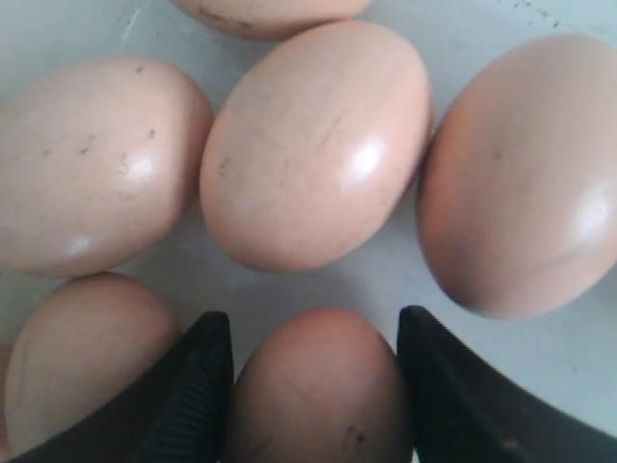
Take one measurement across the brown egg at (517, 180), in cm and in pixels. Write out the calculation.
Real size ≈ 5.2 cm
Endpoints: (517, 47), (517, 317)
Size in the image = 317 - 47 = 270 px
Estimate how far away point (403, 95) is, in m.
0.09
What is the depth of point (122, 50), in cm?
13.8
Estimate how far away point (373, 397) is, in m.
0.09
